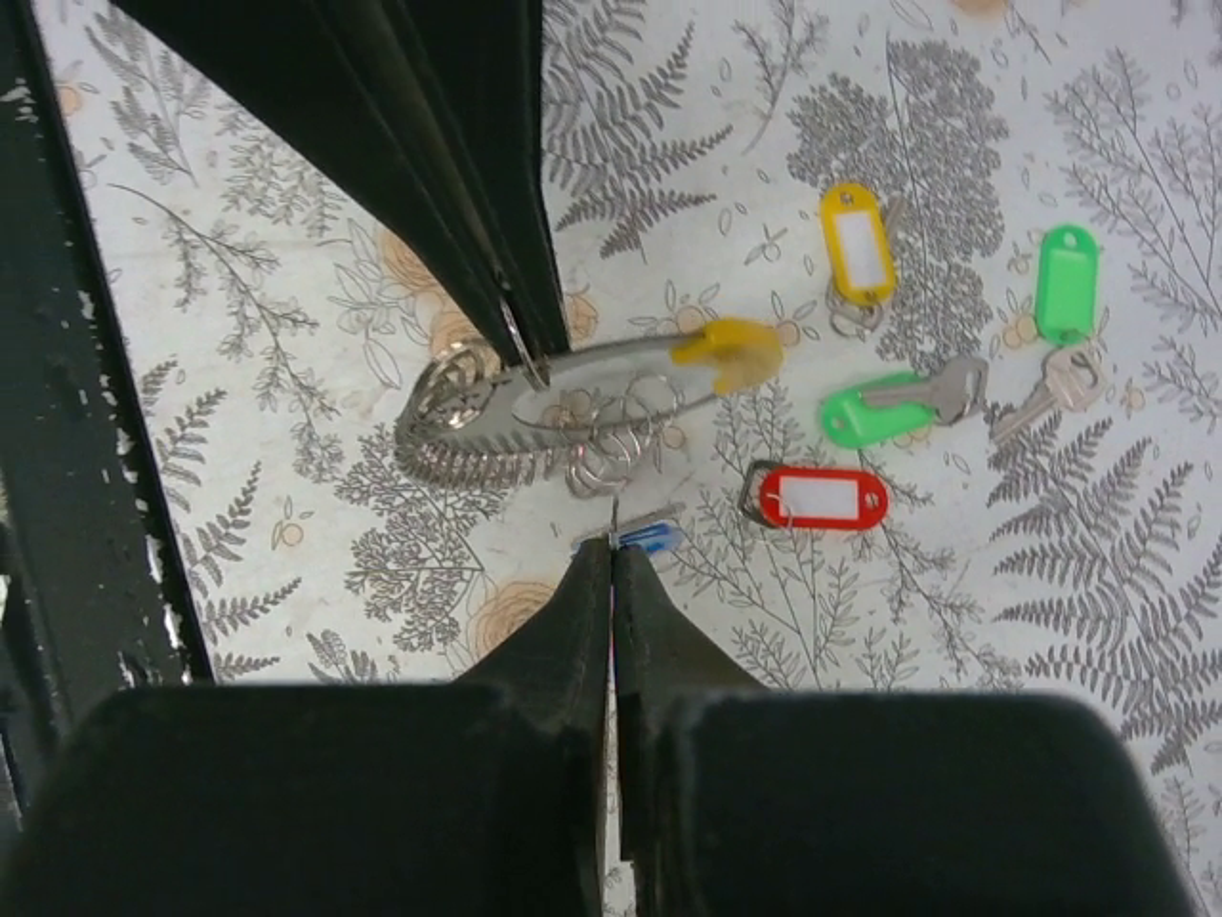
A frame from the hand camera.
Moving the red tag at (799, 497) over to the bright green tag at (1066, 253) requires a horizontal shift in the frame to the right.
The yellow tag at (863, 268), compared to the bright green tag at (1066, 253), appears on the left side in the image.
the on-screen vertical direction for getting the red tag at (799, 497) to the yellow tag at (863, 268) is up
Along the image's vertical axis, the bright green tag at (1066, 253) is displaced from the red tag at (799, 497) in this direction: up.
